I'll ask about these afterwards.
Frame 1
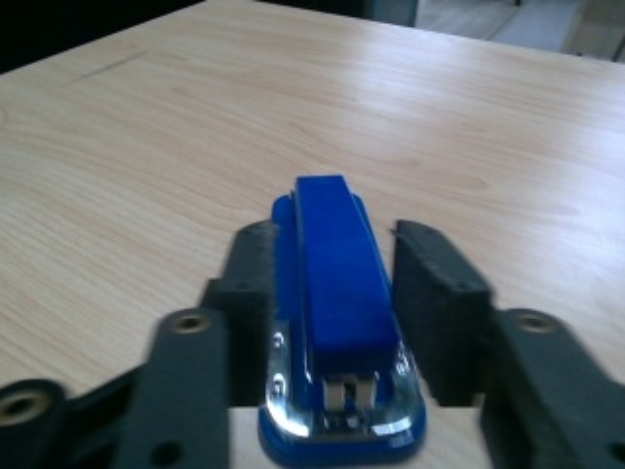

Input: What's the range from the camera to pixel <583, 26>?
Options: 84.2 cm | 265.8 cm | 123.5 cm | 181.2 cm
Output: 123.5 cm
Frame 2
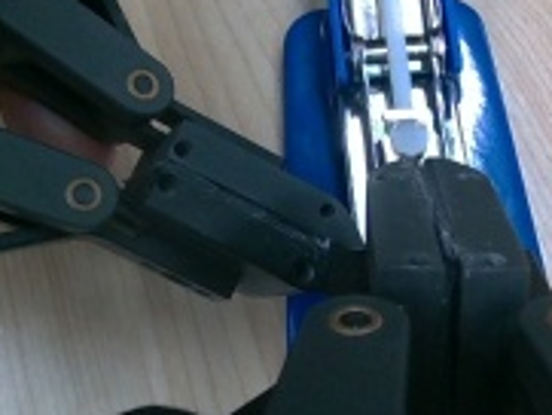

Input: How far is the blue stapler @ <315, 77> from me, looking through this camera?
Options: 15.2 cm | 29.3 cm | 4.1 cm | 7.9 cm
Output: 15.2 cm
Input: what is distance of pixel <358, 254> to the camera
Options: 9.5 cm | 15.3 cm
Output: 9.5 cm
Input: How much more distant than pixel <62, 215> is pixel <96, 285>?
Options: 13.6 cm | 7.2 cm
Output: 7.2 cm
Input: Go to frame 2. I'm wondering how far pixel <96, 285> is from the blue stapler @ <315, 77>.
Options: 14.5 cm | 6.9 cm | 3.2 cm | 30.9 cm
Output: 6.9 cm
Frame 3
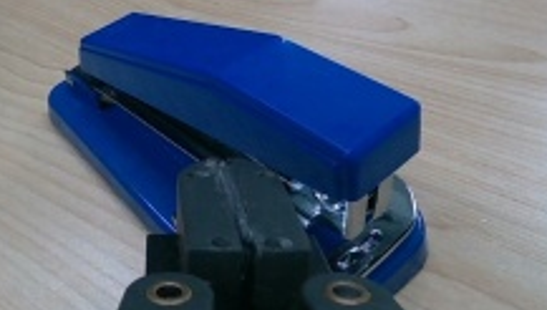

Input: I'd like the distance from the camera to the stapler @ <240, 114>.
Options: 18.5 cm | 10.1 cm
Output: 10.1 cm
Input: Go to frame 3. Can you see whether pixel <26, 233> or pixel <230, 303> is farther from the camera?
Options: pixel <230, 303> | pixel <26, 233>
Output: pixel <26, 233>
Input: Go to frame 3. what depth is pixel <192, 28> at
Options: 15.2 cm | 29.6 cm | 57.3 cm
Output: 15.2 cm
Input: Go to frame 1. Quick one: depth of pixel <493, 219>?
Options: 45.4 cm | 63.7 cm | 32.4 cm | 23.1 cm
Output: 23.1 cm
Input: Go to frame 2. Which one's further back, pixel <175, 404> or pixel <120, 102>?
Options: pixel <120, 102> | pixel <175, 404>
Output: pixel <175, 404>
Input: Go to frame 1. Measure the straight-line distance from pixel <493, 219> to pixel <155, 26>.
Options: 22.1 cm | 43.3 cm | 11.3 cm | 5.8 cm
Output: 43.3 cm
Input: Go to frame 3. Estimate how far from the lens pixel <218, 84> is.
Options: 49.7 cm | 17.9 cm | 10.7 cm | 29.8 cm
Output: 10.7 cm
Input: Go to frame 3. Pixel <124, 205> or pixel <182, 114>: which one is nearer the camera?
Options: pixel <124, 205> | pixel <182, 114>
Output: pixel <182, 114>
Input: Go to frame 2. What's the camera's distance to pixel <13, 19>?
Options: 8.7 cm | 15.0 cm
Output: 8.7 cm
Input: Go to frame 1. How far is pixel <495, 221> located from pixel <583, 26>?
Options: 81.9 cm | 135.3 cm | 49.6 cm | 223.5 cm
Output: 135.3 cm
